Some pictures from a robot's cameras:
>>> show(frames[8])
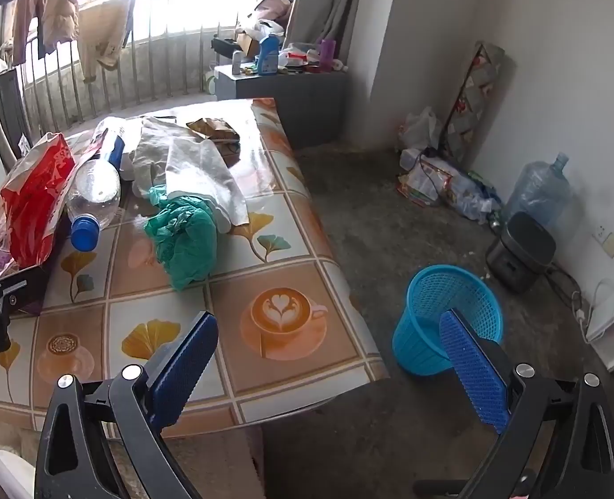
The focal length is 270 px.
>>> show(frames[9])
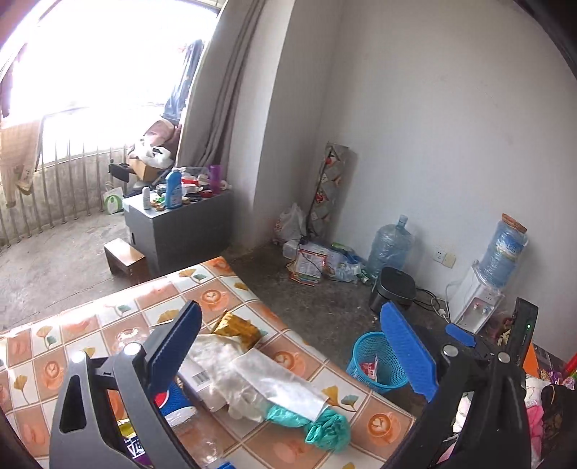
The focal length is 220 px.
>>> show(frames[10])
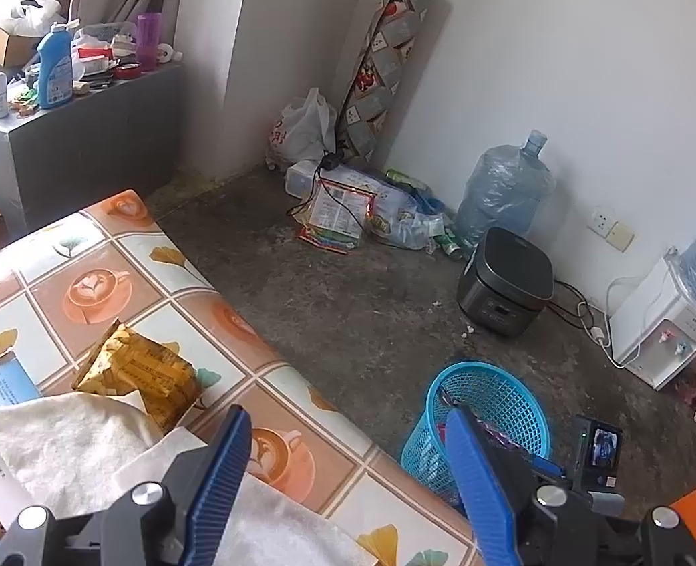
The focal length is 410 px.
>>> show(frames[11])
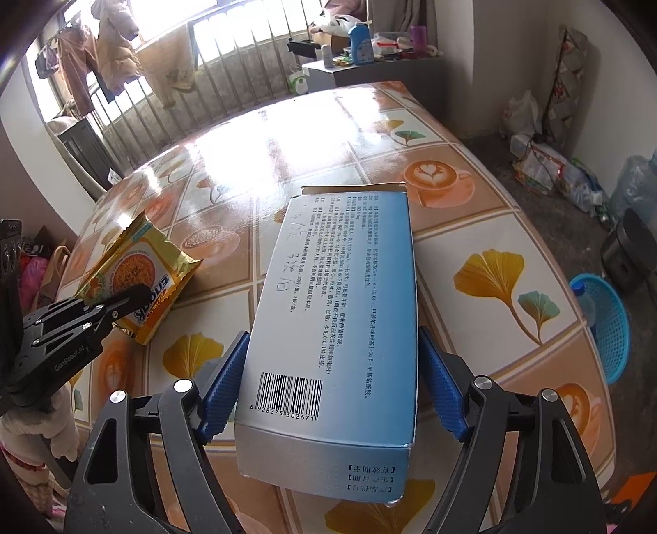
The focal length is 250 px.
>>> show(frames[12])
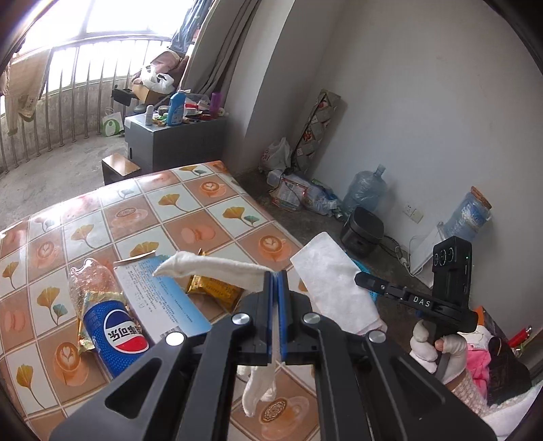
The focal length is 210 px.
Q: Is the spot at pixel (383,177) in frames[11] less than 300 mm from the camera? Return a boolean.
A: true
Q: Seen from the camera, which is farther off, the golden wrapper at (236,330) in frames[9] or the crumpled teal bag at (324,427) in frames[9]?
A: the golden wrapper
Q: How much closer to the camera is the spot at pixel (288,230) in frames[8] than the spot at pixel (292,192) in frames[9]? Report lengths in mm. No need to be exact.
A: 1347 mm
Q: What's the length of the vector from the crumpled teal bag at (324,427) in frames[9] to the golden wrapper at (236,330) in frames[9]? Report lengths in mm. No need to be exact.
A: 201 mm
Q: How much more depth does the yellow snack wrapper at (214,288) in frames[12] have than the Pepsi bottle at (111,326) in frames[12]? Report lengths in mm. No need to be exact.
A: 122 mm
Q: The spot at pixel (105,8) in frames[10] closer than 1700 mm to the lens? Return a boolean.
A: true
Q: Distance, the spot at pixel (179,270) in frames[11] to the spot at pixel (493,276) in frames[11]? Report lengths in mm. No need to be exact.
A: 211 mm
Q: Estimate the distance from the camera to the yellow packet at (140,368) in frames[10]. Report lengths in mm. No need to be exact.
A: 229 mm
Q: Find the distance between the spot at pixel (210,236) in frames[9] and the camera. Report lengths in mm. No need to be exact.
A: 1257 mm
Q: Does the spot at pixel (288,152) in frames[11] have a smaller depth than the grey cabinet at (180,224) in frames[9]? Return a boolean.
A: true
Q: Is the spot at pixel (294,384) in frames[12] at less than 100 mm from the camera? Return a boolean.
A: false
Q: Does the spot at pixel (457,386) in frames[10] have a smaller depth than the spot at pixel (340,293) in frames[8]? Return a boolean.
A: false
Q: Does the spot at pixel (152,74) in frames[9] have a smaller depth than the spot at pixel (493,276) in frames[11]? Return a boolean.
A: false
